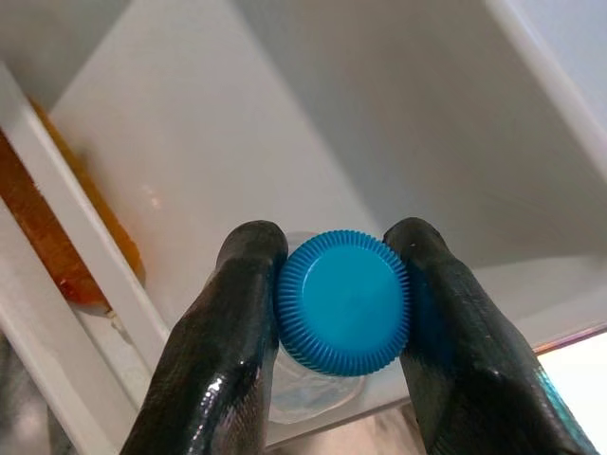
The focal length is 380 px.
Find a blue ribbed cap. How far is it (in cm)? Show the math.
Location: (342, 300)
Opposite edges: (341, 230), (341, 374)
Size in the image = 374 - 230 = 144 px
Actual size: about 2.9 cm
Distance = focal length * actual size / size in the image = 380 * 2.9 / 144 = 7.7 cm
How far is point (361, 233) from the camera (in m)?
0.082
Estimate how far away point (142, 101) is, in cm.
28.0
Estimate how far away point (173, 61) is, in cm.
26.3
